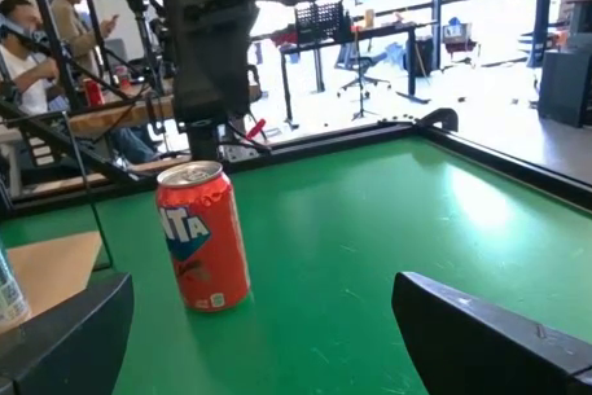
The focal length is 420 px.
Is the target, the red can near column 193, row 197, left or right of where the fingers are?
The answer is left.
Looking at this photo, what's the depth of the red can near column 193, row 197?
32.8 cm or so.
